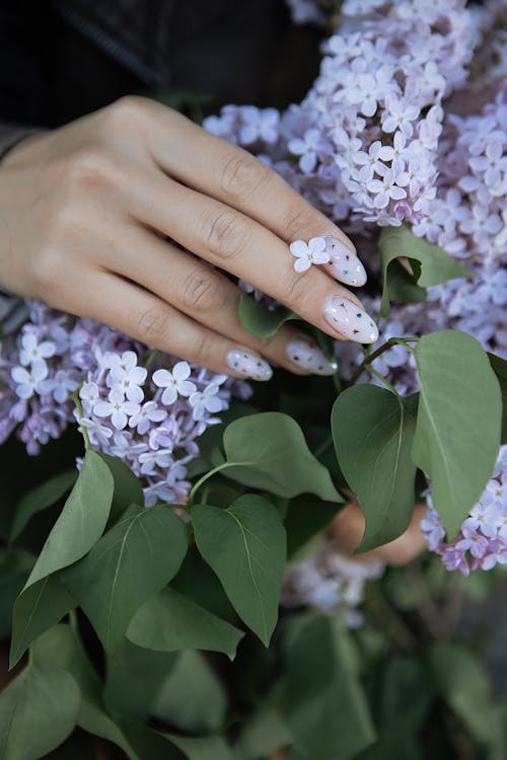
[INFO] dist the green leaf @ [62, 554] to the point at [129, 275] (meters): 0.097
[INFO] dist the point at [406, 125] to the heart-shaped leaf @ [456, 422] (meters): 0.096
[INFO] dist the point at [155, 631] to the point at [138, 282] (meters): 0.111
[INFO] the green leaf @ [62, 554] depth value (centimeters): 33.8
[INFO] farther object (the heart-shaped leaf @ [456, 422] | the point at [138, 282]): point at [138, 282]
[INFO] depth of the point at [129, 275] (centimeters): 38.4
